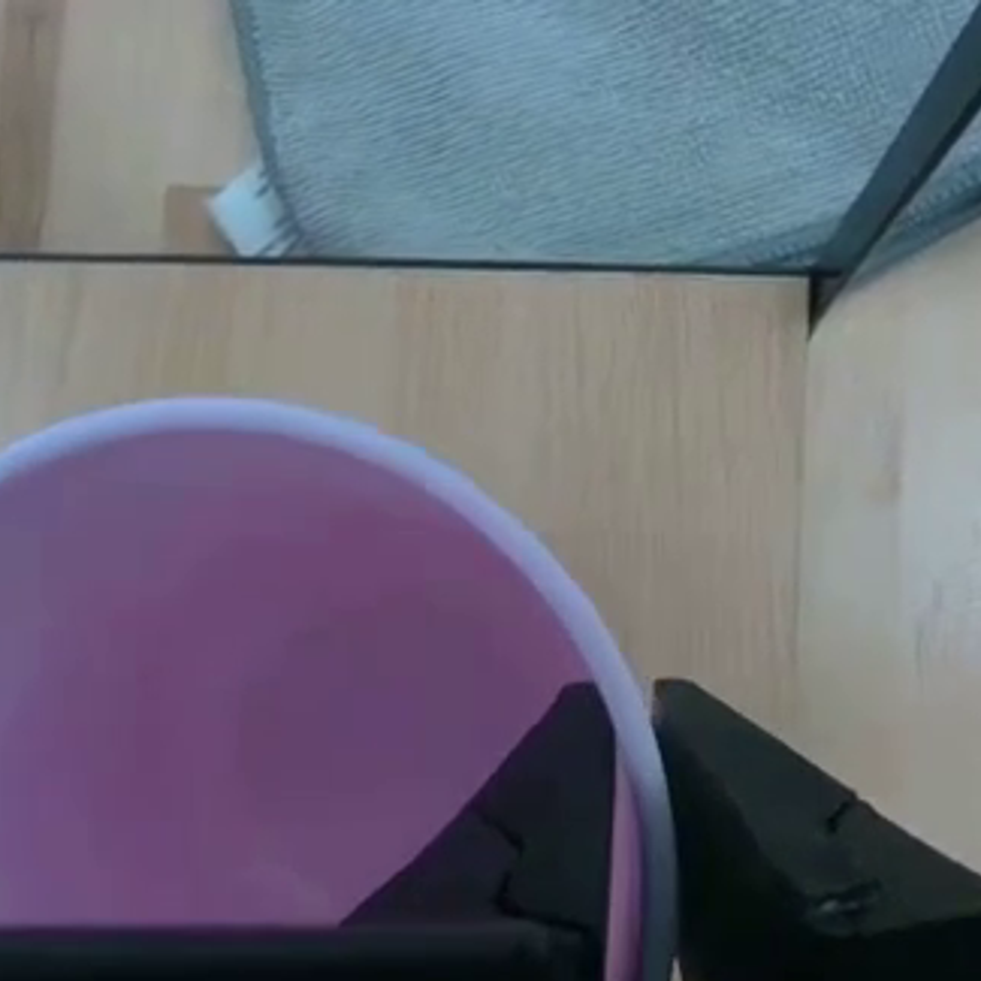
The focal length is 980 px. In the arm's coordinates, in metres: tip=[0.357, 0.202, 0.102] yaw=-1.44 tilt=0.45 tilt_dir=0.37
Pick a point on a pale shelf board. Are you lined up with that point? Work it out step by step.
Pale shelf board: pixel (312, 333)
Going straight down, the gripper lands at: (629, 668)
Error right in the image ≈ -0.058 m
Error up in the image ≈ 0.065 m
Image right, in the arm's axes = (cos(yaw), sin(yaw)) = (cos(-1.44), sin(-1.44)) = (0.130, -0.991)
Image up, in the arm's axes = (-sin(yaw), cos(yaw)) = (0.991, 0.130)
Move = error right × image right + error up × image up = -0.058 × (0.130, -0.991) + 0.065 × (0.991, 0.130) = (0.057, 0.066) m
New position = tip + move = (0.357, 0.202) + (0.057, 0.066) = (0.414, 0.268) m
Distance to move = √(0.057² + 0.066²) = 0.087 m
Lined up (within 0.02 m)? 0.087 ≥ 0.02, so no
